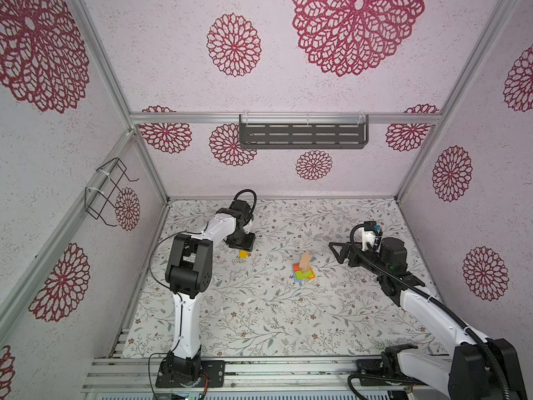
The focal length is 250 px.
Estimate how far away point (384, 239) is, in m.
0.676
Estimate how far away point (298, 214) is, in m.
1.178
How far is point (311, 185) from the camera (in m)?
1.250
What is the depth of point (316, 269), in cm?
98.8
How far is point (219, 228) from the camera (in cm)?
67.1
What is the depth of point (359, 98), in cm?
91.4
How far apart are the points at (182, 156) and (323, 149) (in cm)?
62.5
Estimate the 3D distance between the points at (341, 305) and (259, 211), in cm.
55.0
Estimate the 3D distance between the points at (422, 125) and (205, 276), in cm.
101.3
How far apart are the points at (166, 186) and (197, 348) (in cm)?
82.4
